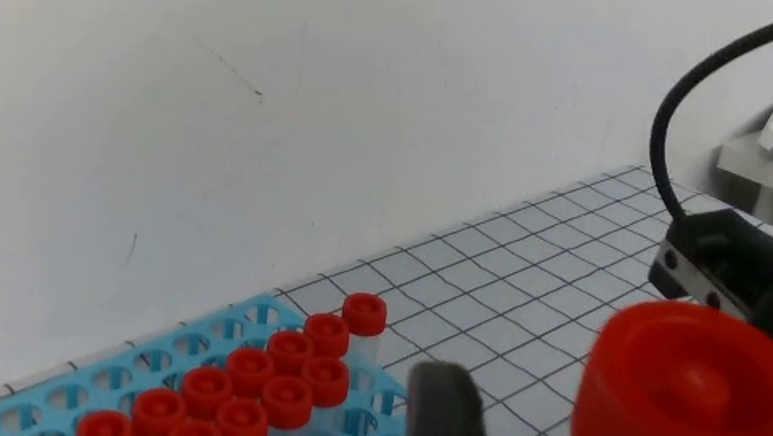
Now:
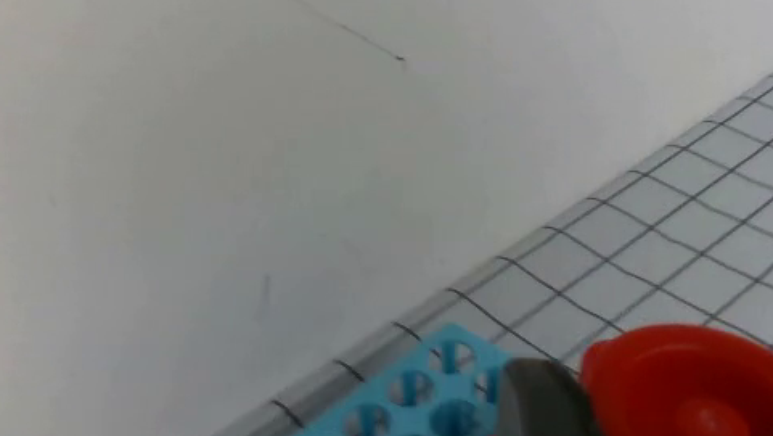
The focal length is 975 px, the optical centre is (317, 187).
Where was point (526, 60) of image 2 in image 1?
[354, 118]
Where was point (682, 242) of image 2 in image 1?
[453, 284]
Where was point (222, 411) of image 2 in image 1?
[84, 332]
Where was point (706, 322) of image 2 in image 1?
[456, 334]
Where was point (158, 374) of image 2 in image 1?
[43, 285]
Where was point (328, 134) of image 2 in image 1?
[202, 132]
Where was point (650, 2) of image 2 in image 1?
[452, 101]
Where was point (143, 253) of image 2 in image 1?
[53, 184]
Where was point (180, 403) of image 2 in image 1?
[54, 315]
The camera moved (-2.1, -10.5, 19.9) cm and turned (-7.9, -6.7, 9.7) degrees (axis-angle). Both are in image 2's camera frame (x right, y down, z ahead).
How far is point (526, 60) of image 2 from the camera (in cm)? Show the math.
In image 1: (354, 118)
Lens distortion: small
Corrected for the turn = (354, 118) rotated by (7.9, 6.7, -9.7) degrees = (447, -36)
Shift in y = -36 - 60 = -96 px
Pixels from centre = -36 - 187 = -223 px
Depth = (focal length * move down - pixels from centre * move ahead) / shift = (975 * (-10.5) - (-223) * 19.9) / (-96) = (-10237.5 - (-4437.7)) / (-96) = -5799.8 / (-96) = 60.4 cm
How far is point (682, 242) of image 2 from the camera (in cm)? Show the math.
In image 1: (453, 284)
Lens distortion: small
Corrected for the turn = (453, 284) rotated by (7.9, 6.7, -9.7) degrees = (574, 116)
Shift in y = 116 - 242 = -126 px
Pixels from centre = 116 - 187 = -71 px
Depth = (focal length * move down - pixels from centre * move ahead) / shift = (975 * (-10.5) - (-71) * 19.9) / (-126) = (-10237.5 - (-1412.9)) / (-126) = -8824.6 / (-126) = 70.0 cm
